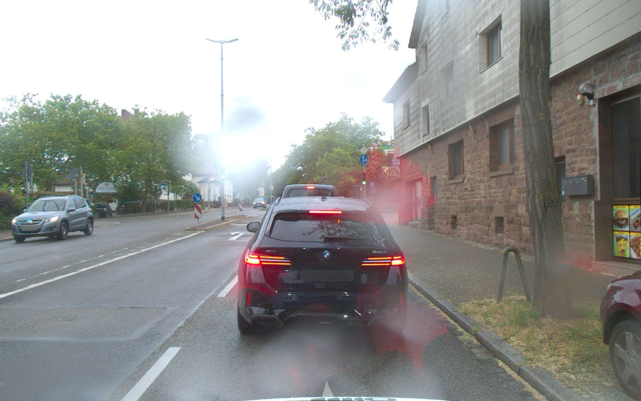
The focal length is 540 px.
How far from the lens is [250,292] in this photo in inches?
202

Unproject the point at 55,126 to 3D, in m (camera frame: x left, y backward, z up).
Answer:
(27.11, -54.01, 6.77)

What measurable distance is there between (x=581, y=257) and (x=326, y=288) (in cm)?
709

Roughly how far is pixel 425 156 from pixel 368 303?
1769cm

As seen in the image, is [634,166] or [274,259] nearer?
[274,259]

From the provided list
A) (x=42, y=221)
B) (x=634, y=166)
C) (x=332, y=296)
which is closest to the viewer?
(x=332, y=296)

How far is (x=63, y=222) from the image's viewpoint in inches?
817

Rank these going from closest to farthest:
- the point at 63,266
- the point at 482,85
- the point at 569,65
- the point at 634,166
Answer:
the point at 634,166
the point at 569,65
the point at 63,266
the point at 482,85

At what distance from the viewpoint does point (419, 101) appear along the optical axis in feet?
72.6

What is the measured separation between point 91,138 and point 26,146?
7.44m

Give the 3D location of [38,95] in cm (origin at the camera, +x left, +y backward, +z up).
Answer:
(2815, -5292, 951)

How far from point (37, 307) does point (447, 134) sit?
1483cm

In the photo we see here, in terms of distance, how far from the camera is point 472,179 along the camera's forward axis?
1675 cm

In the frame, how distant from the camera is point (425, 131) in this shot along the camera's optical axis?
21571 mm

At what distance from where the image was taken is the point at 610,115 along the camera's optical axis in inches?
387

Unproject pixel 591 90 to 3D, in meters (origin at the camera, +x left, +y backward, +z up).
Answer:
(-4.95, -10.04, 1.90)

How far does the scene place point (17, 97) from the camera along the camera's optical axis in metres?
52.5

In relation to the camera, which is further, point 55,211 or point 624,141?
point 55,211

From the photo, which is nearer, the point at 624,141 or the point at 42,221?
the point at 624,141

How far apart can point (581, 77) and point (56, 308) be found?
9.96 m

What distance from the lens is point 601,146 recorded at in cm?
985

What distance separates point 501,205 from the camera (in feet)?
46.7

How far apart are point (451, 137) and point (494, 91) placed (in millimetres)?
4715
